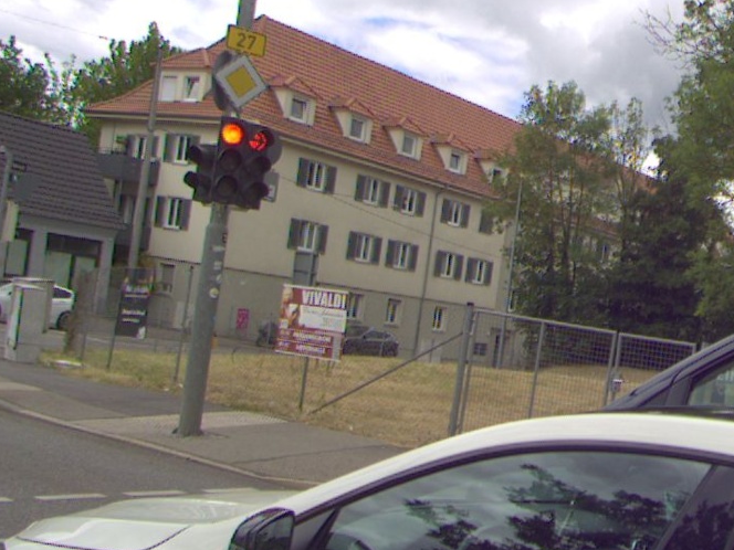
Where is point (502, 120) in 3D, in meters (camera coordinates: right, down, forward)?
(8.90, -9.71, 71.94)

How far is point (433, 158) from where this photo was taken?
62.4 m

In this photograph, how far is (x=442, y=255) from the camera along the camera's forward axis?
204ft

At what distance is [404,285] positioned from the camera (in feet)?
198

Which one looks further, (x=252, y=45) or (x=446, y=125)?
(x=446, y=125)

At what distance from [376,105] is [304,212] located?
31.0 ft

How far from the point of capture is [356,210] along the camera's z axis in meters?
57.2

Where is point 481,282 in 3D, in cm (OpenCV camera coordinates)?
(682, 41, 6517)

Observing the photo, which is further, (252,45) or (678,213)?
(678,213)

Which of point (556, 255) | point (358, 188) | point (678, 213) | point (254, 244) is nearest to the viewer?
point (556, 255)

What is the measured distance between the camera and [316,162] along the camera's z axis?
5522cm

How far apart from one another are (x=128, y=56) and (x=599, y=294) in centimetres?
3378

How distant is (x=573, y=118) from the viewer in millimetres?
42790

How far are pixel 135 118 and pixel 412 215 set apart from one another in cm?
1428

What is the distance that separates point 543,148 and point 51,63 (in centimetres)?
3303

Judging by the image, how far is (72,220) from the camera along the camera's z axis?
4650 cm

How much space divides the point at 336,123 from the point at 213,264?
10356 millimetres

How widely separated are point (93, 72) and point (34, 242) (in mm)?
20673

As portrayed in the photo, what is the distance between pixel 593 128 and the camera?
42.6 m

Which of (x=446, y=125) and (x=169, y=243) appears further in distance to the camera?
(x=446, y=125)

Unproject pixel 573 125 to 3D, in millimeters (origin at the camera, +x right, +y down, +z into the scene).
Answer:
(8081, -5715, 42785)

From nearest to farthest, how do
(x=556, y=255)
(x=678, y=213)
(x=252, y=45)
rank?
(x=252, y=45)
(x=556, y=255)
(x=678, y=213)

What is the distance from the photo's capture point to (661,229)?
44192 millimetres
